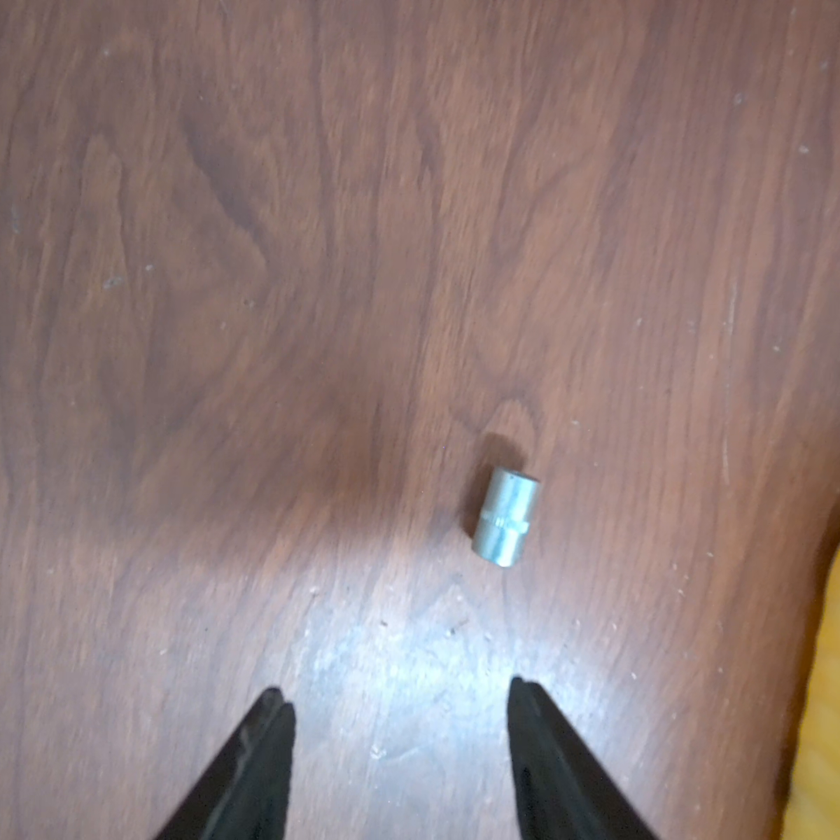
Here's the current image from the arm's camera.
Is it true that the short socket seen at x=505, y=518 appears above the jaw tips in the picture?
Yes.

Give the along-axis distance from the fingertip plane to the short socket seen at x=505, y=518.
~1.7 inches.

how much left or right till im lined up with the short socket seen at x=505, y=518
Right: 1.1 inches.

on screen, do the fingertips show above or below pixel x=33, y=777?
Above.

